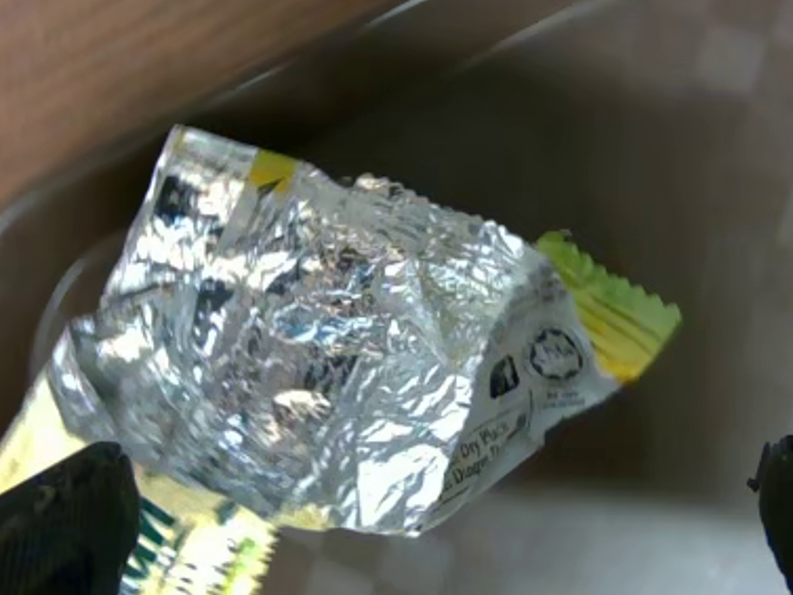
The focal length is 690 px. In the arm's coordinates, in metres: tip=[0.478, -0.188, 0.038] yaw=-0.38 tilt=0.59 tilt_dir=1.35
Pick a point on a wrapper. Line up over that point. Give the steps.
Wrapper: at (337, 350)
Where the gripper would land: (436, 473)
Offset right in the picture ~ -0.016 m
Offset up in the picture ~ 0.016 m
Picture right, in the arm's axes = (cos(yaw), sin(yaw)) = (cos(-0.38), sin(-0.38)) = (0.929, -0.371)
Picture up, in the arm's axes = (-sin(yaw), cos(yaw)) = (0.371, 0.929)
Move = offset right * picture right + offset up * picture up = -0.016 * (0.929, -0.371) + 0.016 * (0.371, 0.929) = (-0.009, 0.021) m
Goal = tip + move = (0.478, -0.188) + (-0.009, 0.021) = (0.469, -0.167) m
Length of the move = sqrt((-0.009)**2 + 0.021**2) = 0.023 m
Lined up already (within 0.02 m)? 0.023 >= 0.02, so no
